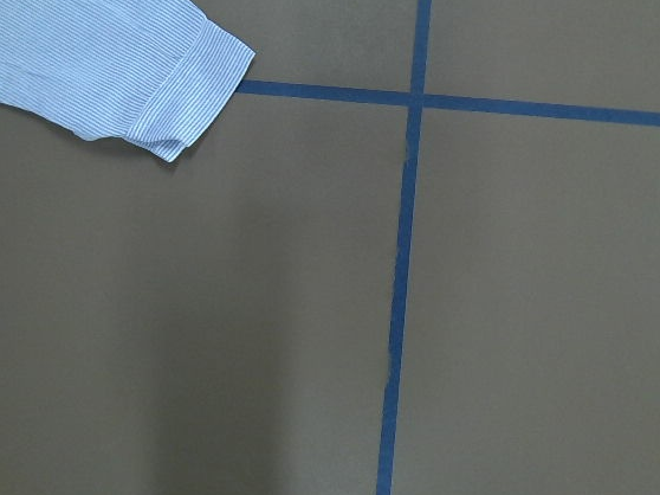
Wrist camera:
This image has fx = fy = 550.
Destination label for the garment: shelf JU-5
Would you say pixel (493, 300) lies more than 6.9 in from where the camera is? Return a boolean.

True

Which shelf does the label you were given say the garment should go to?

The label says the garment should go to shelf JU-5.

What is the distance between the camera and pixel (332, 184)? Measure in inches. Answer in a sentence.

From the viewpoint of this photo, pixel (332, 184) is 15.4 in away.

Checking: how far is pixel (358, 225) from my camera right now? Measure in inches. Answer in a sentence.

The depth of pixel (358, 225) is 15.3 in.

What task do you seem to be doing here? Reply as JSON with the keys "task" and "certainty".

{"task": "handling a garment laid on a flat surface, possibly to fold or flatten it", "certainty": "low"}

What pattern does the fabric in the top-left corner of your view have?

The fabric has thin, closely spaced stripes.

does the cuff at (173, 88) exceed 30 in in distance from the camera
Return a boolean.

False

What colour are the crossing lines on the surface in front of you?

The crossing lines are blue.

